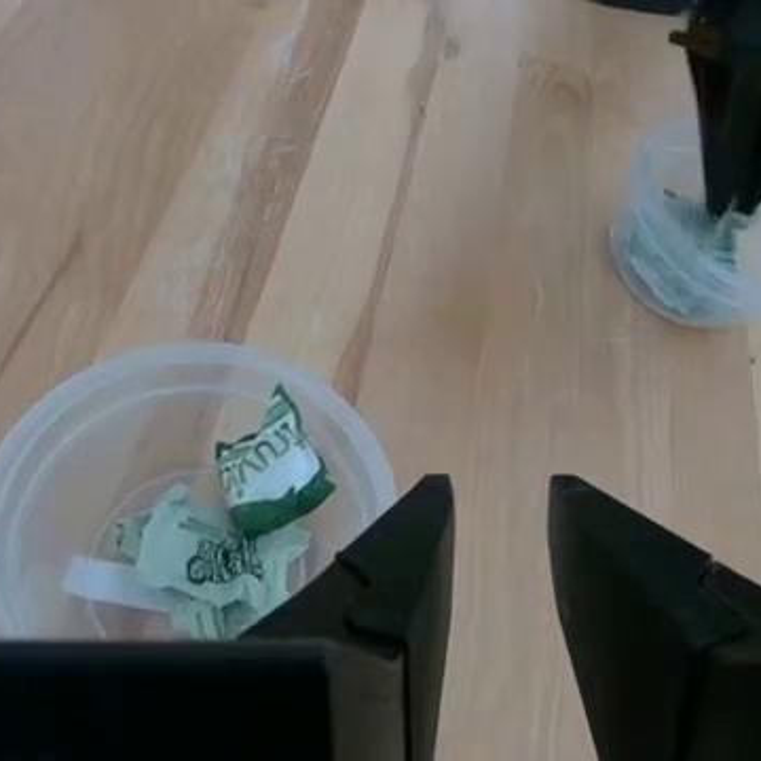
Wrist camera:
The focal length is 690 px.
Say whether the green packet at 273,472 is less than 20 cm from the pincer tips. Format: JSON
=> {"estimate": true}
